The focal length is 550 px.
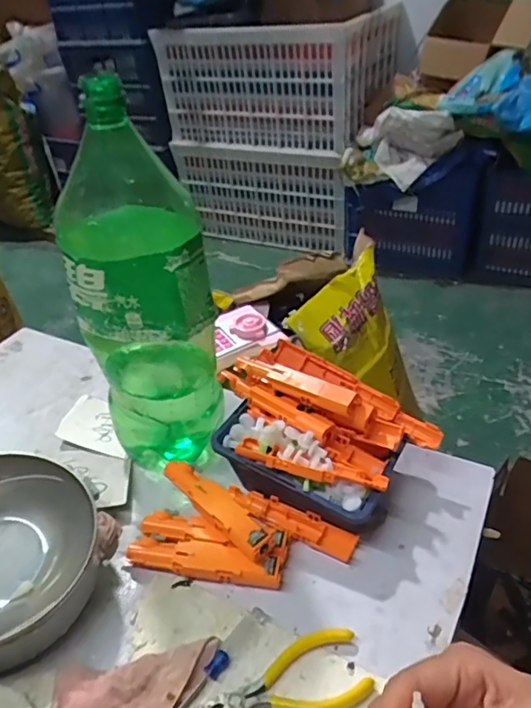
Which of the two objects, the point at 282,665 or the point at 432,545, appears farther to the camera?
the point at 432,545

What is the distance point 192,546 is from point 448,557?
0.20 metres

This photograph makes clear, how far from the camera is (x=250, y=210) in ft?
6.75

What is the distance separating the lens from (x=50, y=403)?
58.7 centimetres

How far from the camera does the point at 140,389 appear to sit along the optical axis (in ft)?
1.73

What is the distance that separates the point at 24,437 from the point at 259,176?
5.136 feet

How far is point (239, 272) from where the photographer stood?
79.94 inches

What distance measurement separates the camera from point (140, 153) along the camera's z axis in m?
0.38

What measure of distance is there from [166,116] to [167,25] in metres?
0.27

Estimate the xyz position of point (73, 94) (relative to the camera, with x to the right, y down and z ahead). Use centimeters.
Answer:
(-66.5, -90.2, 189.2)

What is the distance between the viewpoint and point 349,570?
419 mm

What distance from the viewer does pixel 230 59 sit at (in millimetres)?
1632

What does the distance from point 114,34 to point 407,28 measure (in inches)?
35.39

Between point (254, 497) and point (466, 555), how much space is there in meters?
0.17

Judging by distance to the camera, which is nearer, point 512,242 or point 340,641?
point 340,641

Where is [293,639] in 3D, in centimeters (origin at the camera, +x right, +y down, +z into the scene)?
(1.9, 19.8, 37.7)

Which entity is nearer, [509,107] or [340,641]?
[340,641]

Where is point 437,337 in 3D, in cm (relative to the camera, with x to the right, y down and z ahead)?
(53.4, -5.2, 168.9)

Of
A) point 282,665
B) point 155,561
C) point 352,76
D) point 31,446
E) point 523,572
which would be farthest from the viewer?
point 352,76

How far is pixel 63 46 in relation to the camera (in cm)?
182.4

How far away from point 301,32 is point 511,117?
0.59 m

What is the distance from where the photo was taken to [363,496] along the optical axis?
0.42m

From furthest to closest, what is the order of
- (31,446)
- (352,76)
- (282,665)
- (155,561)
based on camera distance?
(352,76)
(31,446)
(155,561)
(282,665)
